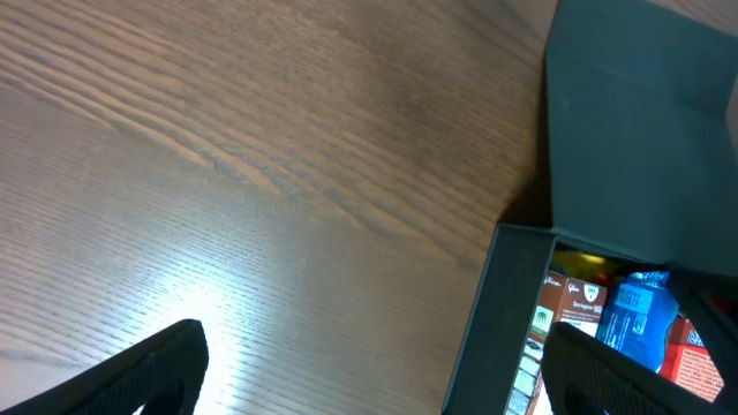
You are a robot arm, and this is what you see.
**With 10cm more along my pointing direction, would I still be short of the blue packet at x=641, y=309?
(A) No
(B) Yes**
B

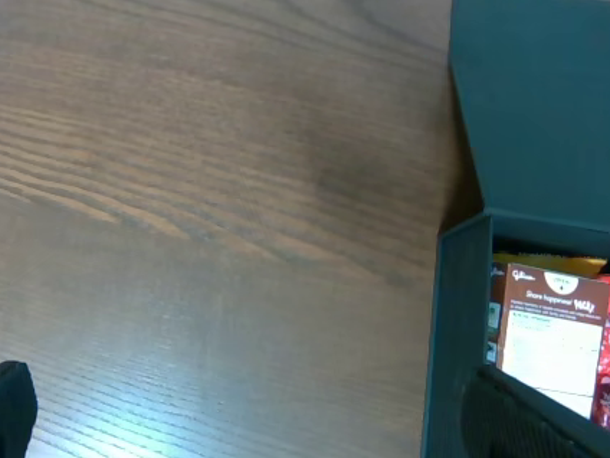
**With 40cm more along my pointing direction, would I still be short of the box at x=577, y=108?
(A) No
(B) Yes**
A

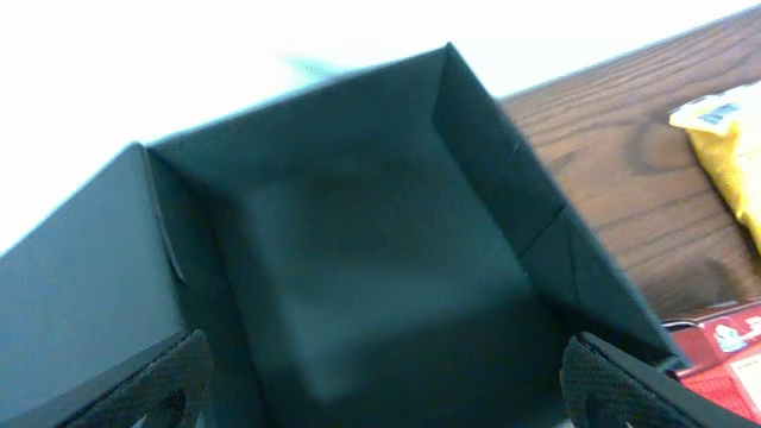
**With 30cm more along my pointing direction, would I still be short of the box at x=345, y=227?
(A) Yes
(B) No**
B

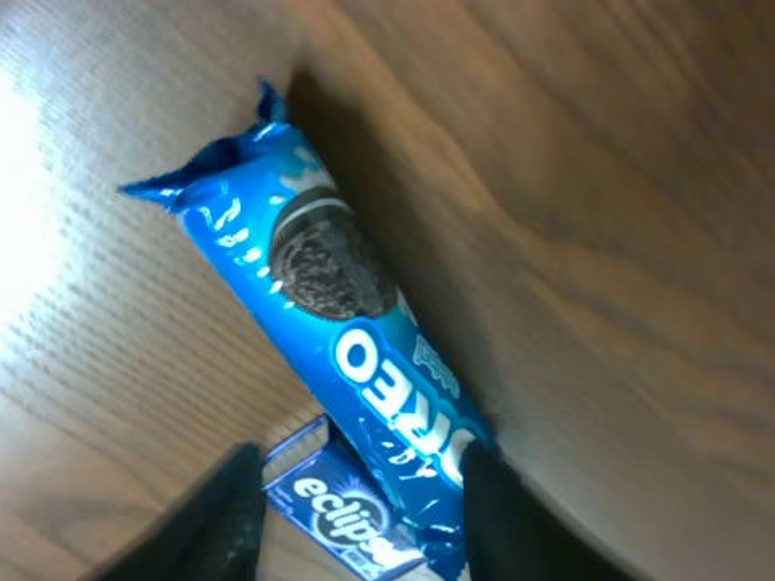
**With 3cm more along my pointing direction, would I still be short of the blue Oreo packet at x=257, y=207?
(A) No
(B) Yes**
B

